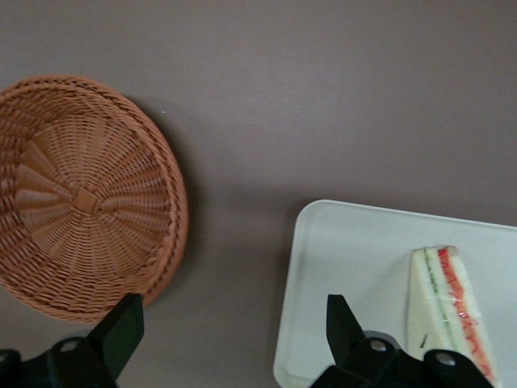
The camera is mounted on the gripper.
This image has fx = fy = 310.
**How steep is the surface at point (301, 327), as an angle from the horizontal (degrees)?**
0 deg

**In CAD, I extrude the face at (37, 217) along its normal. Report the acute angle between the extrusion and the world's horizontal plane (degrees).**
88 deg

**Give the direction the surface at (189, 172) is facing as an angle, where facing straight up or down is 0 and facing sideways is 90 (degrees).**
0 deg

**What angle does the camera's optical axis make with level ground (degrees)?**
78 deg

